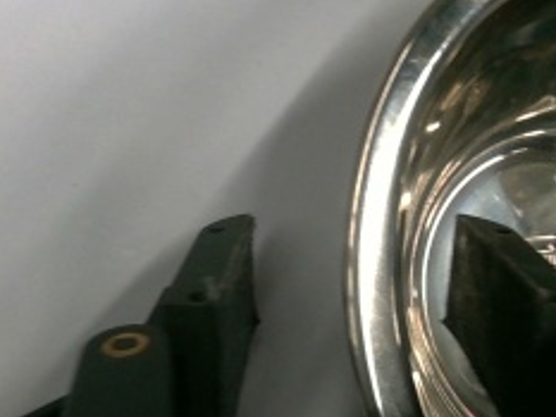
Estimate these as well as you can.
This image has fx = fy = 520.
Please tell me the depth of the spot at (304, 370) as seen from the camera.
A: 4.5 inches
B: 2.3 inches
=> A
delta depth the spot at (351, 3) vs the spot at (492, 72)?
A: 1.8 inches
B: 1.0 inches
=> A
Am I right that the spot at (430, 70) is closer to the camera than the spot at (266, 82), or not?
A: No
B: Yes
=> B
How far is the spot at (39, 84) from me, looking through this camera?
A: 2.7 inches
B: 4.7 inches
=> B
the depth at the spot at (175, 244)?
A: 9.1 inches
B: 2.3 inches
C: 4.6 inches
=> C
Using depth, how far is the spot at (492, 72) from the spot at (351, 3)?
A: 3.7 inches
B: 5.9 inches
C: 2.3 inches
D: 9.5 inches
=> C
